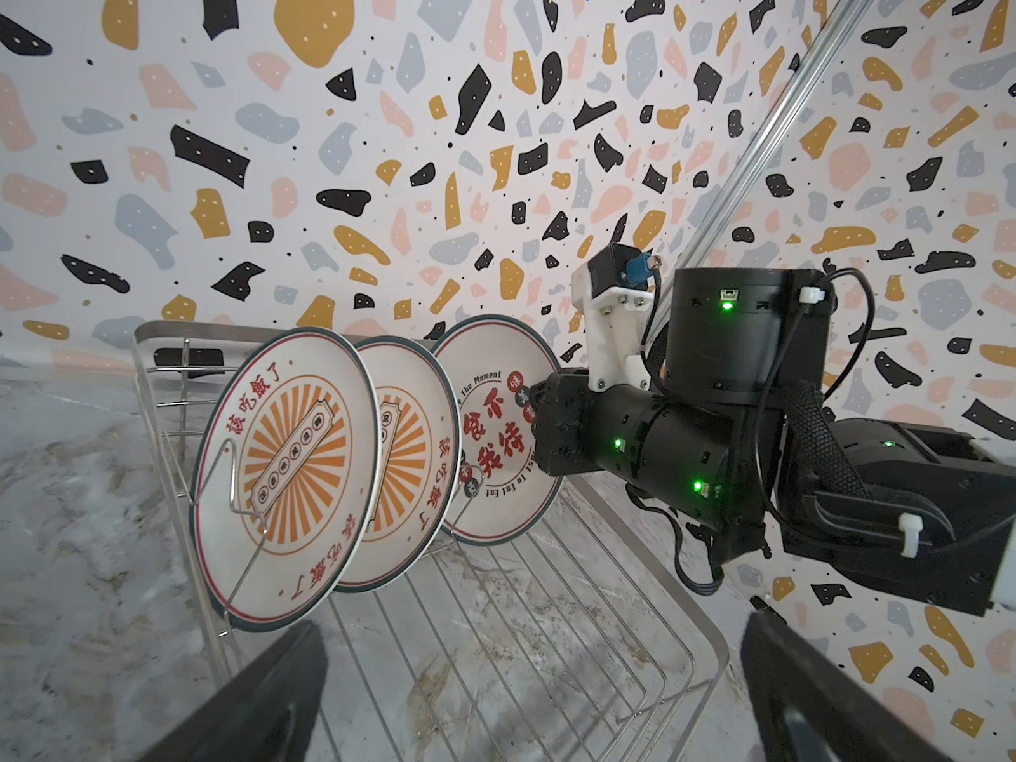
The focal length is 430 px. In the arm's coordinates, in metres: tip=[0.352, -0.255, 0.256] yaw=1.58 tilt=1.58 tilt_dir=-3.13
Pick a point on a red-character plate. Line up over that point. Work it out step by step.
Red-character plate: at (497, 429)
Going straight down, the gripper lands: below the image
Gap right in the image ≈ 0.026 m
Gap up in the image ≈ 0.288 m
Image right, in the arm's axes = (cos(yaw), sin(yaw)) = (cos(1.58), sin(1.58)) = (-0.009, 1.000)
Image up, in the arm's axes = (-sin(yaw), cos(yaw)) = (-1.000, -0.009)
Move = gap right × image right + gap up × image up = 0.026 × (-0.009, 1.000) + 0.288 × (-1.000, -0.009) = (-0.288, 0.023) m
Target = tip + move = (0.352, -0.255) + (-0.288, 0.023) = (0.064, -0.232) m
Distance to move = √((-0.288)² + 0.023²) = 0.289 m
Lined up before moving (within 0.02 m)? 0.289 ≥ 0.02, so no
